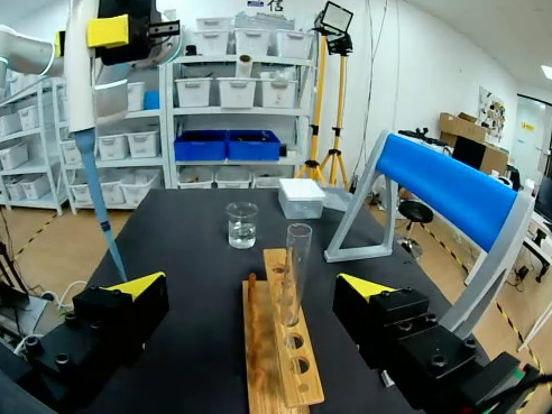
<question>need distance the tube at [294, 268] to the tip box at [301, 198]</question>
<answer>40.2 centimetres.</answer>
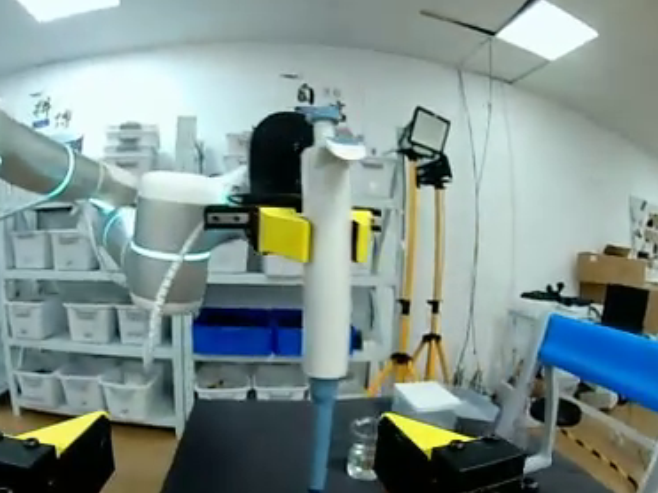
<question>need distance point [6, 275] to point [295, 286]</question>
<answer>188.2 centimetres.</answer>
